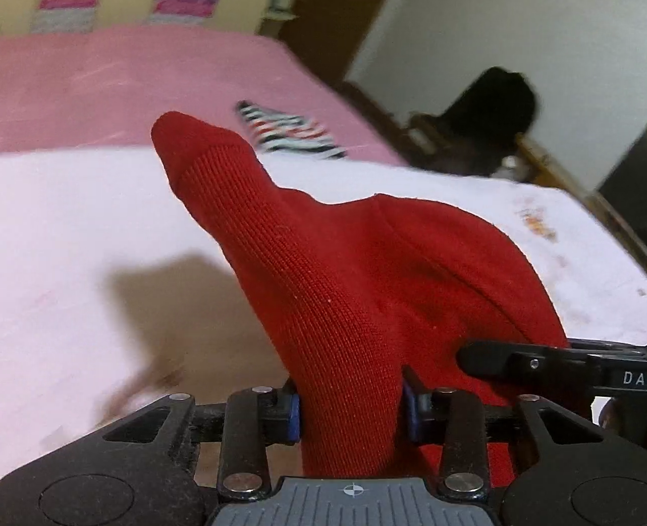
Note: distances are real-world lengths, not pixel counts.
The estimated distance from pixel (411, 28) to pixel (500, 210) is 284cm.
In terms of distance to the camera, between pixel (256, 348) and pixel (443, 64) the larger belongs to pixel (443, 64).
Of pixel (613, 105) and pixel (411, 28), the shallower in depth is pixel (613, 105).
The image puts pixel (500, 210) at a depth of 60cm.
Pixel (342, 76) is farther from the camera than pixel (98, 54) by 224cm.
